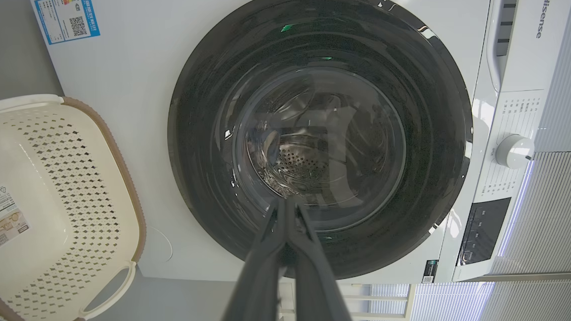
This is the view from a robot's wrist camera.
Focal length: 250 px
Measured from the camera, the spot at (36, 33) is 38 cm away.
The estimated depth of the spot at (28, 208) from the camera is 37 cm.
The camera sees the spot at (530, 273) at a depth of 113 cm.
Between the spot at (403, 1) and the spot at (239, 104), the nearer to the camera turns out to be the spot at (403, 1).
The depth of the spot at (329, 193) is 44 cm.
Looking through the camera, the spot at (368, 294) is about 124 cm away.
